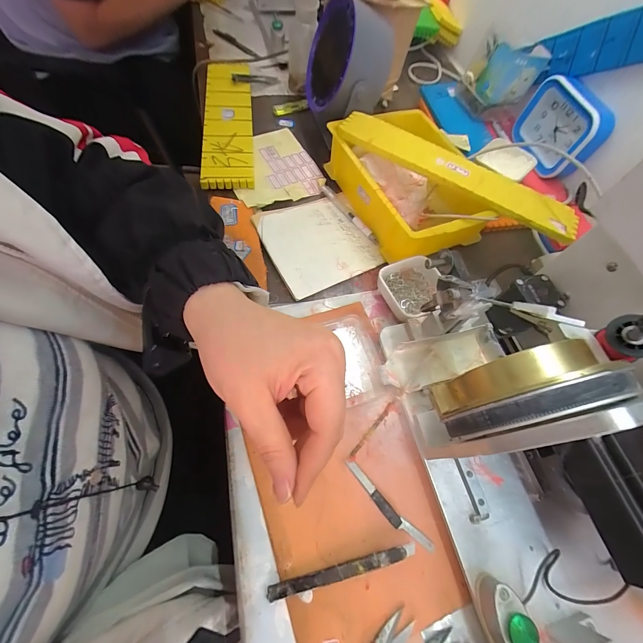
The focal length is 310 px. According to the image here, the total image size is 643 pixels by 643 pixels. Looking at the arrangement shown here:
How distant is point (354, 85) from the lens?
0.481 meters

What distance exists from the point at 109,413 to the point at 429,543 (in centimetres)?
32.0

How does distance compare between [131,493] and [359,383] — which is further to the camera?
[359,383]

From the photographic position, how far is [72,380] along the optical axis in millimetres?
222

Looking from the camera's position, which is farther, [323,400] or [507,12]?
[507,12]

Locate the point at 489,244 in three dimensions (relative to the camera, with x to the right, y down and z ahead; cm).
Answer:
(29.0, -13.3, 52.9)

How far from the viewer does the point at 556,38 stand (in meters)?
0.510

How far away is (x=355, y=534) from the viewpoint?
0.975 ft

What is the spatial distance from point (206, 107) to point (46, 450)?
22.92 inches

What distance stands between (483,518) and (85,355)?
0.383 meters

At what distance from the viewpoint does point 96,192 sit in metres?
0.231

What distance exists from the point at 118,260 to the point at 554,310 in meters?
0.318

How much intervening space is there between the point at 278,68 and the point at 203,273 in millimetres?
676

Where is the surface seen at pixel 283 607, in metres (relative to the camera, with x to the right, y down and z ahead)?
(-0.033, 0.249, 0.268)

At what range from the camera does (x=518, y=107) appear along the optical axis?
0.580 metres

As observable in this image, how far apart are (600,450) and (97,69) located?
3.485 ft

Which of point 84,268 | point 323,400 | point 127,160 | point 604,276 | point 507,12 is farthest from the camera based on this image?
point 507,12

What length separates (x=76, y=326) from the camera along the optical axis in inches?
9.18

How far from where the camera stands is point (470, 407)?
19.3 cm

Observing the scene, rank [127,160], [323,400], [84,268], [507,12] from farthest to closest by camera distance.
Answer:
[507,12]
[127,160]
[84,268]
[323,400]

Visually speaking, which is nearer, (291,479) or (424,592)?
(291,479)

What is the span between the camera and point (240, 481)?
0.307 m

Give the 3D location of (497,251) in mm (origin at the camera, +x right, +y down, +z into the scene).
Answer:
(307, -122, 536)
